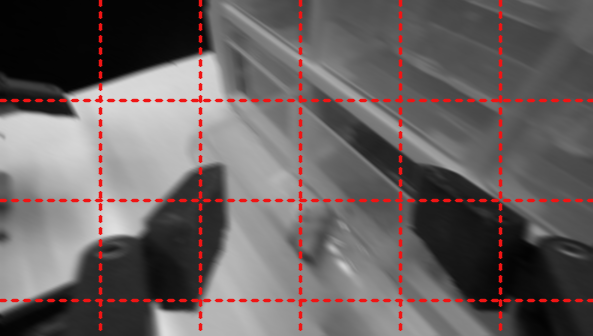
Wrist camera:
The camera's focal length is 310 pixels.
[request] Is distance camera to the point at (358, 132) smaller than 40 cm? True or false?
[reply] True
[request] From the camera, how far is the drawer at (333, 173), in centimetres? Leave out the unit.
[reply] 21.2
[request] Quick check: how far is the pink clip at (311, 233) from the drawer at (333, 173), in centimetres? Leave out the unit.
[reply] 4.4
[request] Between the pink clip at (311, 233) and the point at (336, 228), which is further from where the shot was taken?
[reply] point at (336, 228)
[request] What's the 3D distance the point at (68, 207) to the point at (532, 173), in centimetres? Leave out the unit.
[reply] 32.8
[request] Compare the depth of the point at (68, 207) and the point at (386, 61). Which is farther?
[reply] point at (68, 207)
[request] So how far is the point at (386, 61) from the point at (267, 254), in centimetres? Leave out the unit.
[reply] 11.4
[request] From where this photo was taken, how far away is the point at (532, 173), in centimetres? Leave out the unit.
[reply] 12.4
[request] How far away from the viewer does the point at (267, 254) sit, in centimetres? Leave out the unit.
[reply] 14.0
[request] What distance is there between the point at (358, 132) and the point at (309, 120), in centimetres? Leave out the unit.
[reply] 3.3
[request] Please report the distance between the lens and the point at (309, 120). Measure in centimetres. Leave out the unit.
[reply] 20.6
